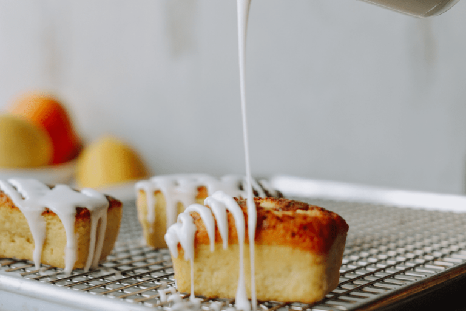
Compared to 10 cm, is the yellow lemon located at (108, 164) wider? No
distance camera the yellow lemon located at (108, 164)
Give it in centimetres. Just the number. 70.2
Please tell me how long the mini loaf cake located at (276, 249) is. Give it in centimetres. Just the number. 8.3
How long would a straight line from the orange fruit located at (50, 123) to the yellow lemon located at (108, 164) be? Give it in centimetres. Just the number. 9.4
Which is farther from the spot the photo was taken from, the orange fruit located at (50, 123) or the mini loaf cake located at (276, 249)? orange fruit
